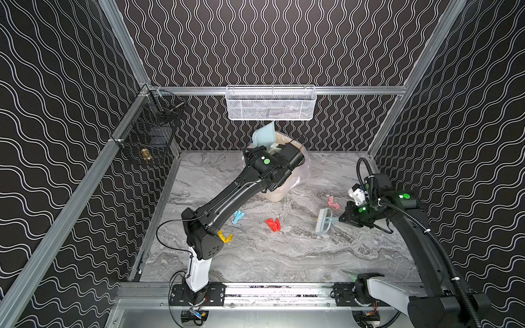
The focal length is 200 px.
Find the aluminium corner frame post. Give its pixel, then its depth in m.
(118, 22), 0.733 m
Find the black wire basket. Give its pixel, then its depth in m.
(147, 134), 0.941 m
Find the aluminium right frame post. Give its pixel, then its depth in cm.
(448, 18), 72.2 cm
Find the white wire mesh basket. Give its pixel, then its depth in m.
(280, 102), 1.039 m
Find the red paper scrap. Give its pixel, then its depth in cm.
(275, 225), 91.1 cm
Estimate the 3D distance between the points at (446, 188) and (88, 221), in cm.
121.9
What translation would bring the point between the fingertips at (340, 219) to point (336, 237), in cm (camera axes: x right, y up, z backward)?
3.9, -11.3, -14.8
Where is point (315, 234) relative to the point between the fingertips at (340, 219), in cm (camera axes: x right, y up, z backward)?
-5.2, -10.1, -15.6
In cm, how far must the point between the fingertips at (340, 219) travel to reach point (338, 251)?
20.1
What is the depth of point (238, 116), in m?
0.915
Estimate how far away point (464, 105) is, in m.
0.671
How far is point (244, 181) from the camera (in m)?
0.494
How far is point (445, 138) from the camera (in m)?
1.111
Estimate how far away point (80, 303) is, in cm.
60.5
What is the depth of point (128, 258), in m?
0.831
